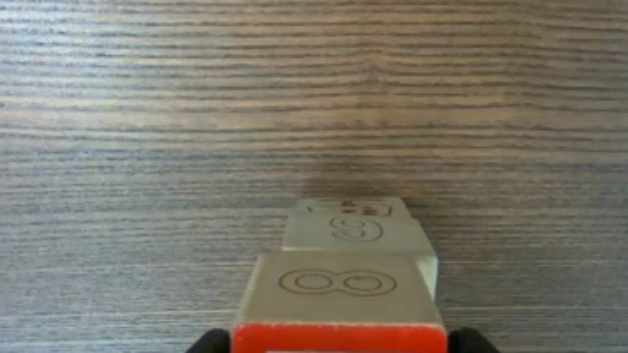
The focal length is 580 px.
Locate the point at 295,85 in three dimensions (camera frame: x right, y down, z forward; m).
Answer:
(-0.005, -0.026, 0.163)

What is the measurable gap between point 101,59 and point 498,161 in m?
0.117

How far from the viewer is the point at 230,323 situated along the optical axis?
0.578ft

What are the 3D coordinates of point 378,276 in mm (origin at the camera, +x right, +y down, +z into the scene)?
(11, 17, 99)

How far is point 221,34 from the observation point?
6.32 inches

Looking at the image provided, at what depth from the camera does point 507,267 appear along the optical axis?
0.171 meters

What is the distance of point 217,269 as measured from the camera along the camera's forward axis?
6.82 inches

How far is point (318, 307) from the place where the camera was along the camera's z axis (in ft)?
0.284

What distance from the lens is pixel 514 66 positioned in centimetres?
15.9

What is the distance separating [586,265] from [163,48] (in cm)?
14.0

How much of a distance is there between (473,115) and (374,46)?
0.114 ft

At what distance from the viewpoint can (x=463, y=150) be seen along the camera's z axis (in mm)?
164

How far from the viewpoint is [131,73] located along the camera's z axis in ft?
0.536

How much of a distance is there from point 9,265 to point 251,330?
124mm

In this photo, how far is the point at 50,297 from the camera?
0.176 meters

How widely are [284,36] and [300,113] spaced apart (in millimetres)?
22

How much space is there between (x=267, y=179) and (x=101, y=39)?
60mm

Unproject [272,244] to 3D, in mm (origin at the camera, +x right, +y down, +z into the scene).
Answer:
(-12, 20, 171)
